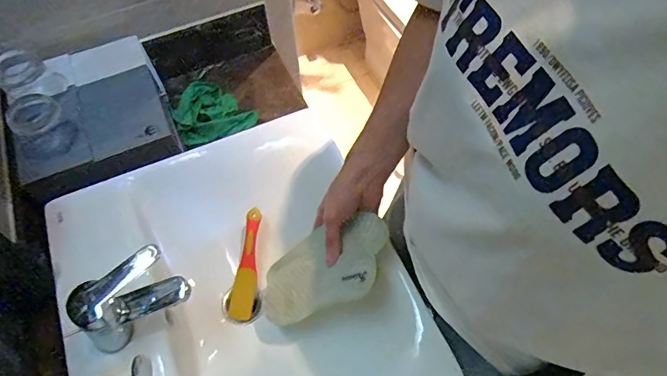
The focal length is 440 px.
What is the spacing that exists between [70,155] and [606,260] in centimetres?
69.2

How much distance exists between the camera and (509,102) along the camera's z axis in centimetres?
23.2

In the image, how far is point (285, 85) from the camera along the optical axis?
0.937 meters

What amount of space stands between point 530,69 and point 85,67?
2.594ft

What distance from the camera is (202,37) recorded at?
2.926ft

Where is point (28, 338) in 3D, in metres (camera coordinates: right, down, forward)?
(-0.374, 0.184, 0.538)

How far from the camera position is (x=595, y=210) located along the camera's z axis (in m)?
0.195

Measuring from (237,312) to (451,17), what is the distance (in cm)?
52.4

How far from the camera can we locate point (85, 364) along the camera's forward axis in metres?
0.506

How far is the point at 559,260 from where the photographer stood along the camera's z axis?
0.222 m

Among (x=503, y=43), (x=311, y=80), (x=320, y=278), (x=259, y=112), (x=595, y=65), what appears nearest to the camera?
(x=595, y=65)

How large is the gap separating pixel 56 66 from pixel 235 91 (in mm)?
304

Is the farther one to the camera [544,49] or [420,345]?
[420,345]

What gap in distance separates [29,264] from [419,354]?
49.7 centimetres

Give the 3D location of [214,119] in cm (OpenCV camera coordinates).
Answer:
(-22.5, -12.9, 83.1)

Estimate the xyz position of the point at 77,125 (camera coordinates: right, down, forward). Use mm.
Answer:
(-391, -95, 671)

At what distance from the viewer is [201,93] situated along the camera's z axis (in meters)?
0.839

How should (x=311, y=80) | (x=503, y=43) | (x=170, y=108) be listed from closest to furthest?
1. (x=503, y=43)
2. (x=170, y=108)
3. (x=311, y=80)

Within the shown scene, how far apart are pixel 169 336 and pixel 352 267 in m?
0.251

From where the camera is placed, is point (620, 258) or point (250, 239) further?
point (250, 239)

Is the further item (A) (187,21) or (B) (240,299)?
(A) (187,21)

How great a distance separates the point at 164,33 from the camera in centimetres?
84.4

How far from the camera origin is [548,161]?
21.1 cm
